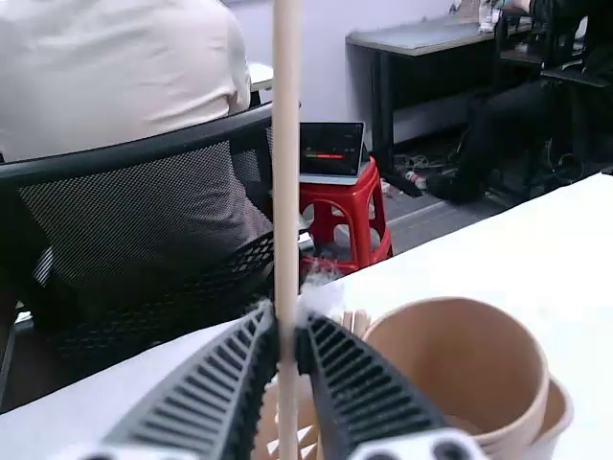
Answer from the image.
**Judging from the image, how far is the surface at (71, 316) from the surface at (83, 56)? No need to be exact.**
41cm

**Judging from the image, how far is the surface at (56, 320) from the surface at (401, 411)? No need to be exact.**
76cm

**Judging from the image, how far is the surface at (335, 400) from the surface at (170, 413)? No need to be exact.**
4cm

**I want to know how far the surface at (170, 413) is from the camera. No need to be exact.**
9cm

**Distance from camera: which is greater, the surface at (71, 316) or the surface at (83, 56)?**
The surface at (71, 316)

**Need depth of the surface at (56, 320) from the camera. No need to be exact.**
71cm

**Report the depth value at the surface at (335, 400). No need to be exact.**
10cm

